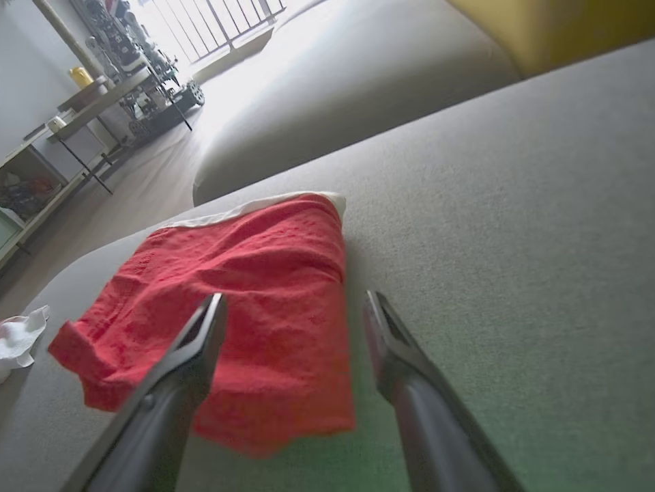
Estimate the camera's range to the point at (150, 211). Answer in millimeters. A rough figure will do. Reply in plain English.
Answer:
Looks like 1488 mm.
Is the point at (510, 32) less than 700 mm out from the lens?
Answer:
yes
how much further is the point at (170, 24) than the point at (397, 182) from the cam
Answer in millimeters. A rough figure will do. Reply in plain English.
Answer:
Approximately 2685 mm.
Which is farther out, the point at (184, 50) or the point at (193, 383)? Reply in plain English.
Answer:
My answer is the point at (184, 50).
